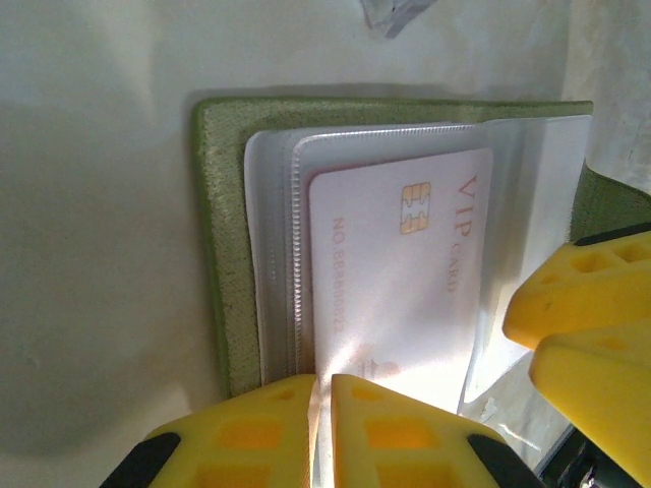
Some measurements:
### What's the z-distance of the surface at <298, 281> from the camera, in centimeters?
8.0 centimeters

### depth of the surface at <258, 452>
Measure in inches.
2.3 inches

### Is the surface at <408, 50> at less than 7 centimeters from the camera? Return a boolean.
false

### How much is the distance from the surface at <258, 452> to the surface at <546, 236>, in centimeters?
14.4 centimeters

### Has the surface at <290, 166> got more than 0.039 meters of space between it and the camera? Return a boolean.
true

